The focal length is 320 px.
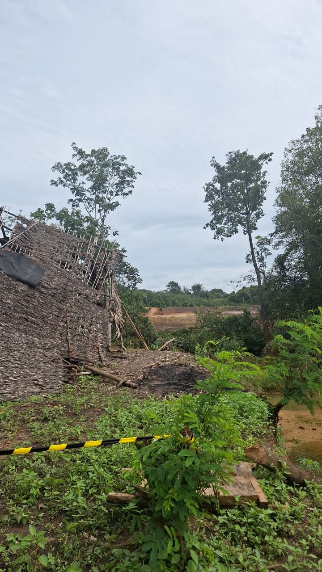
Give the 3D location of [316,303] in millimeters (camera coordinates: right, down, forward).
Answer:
(5673, 627, 11719)

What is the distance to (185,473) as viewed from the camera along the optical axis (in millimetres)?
2271

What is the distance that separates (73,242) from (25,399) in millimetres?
7620

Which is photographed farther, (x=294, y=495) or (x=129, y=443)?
(x=129, y=443)

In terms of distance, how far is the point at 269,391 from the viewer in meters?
8.77

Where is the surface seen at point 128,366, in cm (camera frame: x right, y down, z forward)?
(-93, 230, 916)

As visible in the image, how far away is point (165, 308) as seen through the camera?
84.3 feet

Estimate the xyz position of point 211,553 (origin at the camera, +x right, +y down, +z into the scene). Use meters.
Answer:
(0.37, 1.96, 2.35)

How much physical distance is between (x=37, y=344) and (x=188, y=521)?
570cm

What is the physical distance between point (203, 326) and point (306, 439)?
10039 mm

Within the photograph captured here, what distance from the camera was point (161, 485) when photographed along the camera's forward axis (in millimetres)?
2309

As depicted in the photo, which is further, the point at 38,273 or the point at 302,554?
the point at 38,273

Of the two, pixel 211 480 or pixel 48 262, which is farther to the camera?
pixel 48 262

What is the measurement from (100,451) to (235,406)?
265 centimetres

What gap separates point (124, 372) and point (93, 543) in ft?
19.5

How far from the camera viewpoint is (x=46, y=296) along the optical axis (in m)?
8.78

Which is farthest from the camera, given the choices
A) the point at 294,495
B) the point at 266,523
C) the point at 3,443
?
the point at 3,443

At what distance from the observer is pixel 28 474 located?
3363 mm

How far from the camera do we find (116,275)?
1545 cm

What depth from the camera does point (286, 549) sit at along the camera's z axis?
266 centimetres

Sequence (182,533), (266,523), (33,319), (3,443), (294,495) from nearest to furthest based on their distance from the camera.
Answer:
(182,533) → (266,523) → (294,495) → (3,443) → (33,319)

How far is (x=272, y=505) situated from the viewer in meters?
3.14

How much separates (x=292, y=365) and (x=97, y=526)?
3.25m
